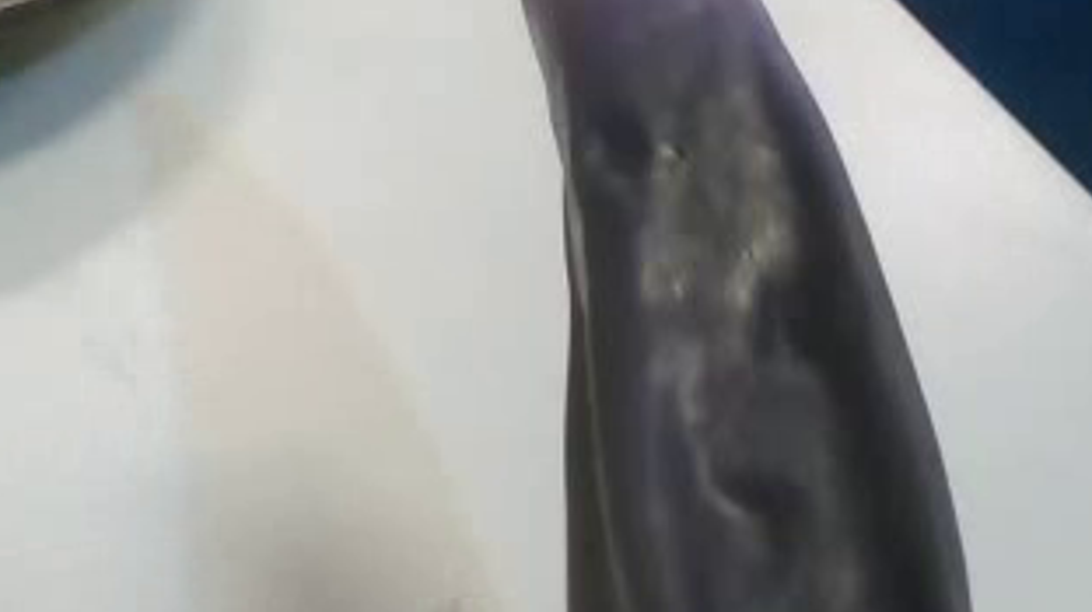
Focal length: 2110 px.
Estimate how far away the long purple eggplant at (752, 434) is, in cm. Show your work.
Actual size ~ 3.0 cm
Edges: (567, 464), (923, 408)
Size in the image = sqrt((923 - 567)**2 + (464 - 408)**2) = 360 px
Depth = focal length * actual size / size in the image = 2110 * 3.0 / 360 = 17.6 cm
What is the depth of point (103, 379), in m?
0.324
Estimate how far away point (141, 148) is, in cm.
36.8
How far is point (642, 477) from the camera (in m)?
0.172
